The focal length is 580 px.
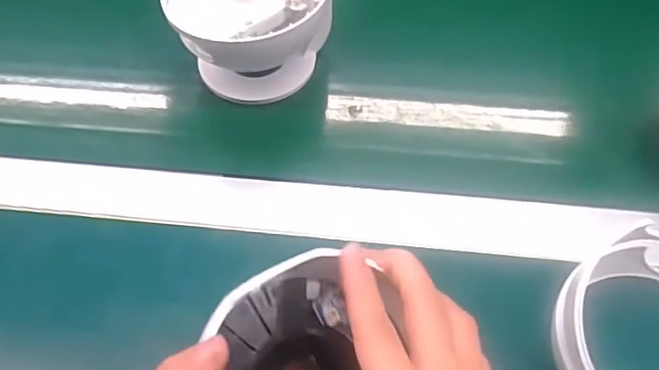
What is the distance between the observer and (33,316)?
13.40 inches

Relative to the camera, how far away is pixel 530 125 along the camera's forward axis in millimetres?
432

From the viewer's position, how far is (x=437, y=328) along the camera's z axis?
0.247 metres

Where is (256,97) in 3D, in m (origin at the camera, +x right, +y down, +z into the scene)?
(-0.060, -0.069, 0.456)

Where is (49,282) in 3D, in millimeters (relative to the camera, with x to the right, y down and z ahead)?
(-178, 62, 352)

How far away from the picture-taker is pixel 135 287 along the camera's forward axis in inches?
13.92

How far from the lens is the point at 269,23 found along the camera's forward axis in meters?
0.400

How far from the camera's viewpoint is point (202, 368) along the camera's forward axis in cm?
20.1

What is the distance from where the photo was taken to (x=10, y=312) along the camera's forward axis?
34.1cm

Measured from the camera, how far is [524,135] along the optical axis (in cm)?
42.8

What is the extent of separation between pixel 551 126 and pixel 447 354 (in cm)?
24.4

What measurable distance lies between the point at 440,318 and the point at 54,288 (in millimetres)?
241

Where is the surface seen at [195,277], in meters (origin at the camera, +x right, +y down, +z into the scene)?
(-0.086, 0.058, 0.361)

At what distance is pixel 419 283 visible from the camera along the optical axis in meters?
0.255
